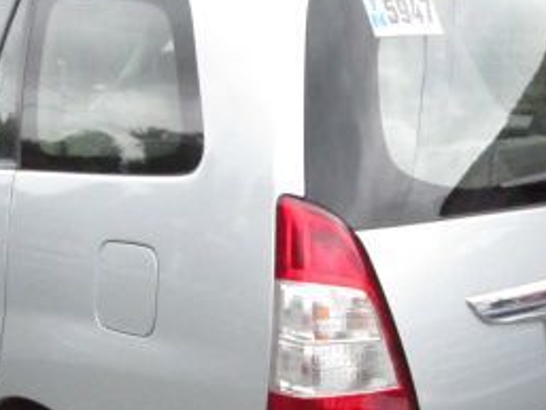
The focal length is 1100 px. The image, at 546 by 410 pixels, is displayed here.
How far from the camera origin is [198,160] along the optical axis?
220cm

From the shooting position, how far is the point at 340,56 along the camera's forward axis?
2.11m

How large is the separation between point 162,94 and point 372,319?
722 mm

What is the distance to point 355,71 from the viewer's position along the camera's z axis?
211cm

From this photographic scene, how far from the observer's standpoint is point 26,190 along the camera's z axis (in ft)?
8.67

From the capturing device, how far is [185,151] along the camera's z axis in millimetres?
2250

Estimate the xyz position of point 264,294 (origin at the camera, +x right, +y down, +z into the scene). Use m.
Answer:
(-0.02, 0.16, 2.01)

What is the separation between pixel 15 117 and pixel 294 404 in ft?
4.04

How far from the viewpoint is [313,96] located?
208 cm

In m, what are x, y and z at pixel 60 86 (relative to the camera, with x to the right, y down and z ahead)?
(-0.52, -0.29, 2.72)

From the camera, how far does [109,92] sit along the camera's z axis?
254 cm

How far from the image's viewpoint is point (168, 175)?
226cm

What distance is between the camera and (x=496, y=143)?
2.21 metres

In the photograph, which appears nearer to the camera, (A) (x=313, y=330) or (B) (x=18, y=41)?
(A) (x=313, y=330)

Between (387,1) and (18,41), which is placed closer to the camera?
(387,1)

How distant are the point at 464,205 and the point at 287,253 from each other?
1.20 feet

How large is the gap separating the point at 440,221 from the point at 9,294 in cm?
114

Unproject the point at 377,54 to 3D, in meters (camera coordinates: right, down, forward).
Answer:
(0.20, -0.29, 2.14)

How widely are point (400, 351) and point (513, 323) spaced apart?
251mm

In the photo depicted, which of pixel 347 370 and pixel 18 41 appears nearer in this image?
pixel 347 370

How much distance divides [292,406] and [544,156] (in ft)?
2.53
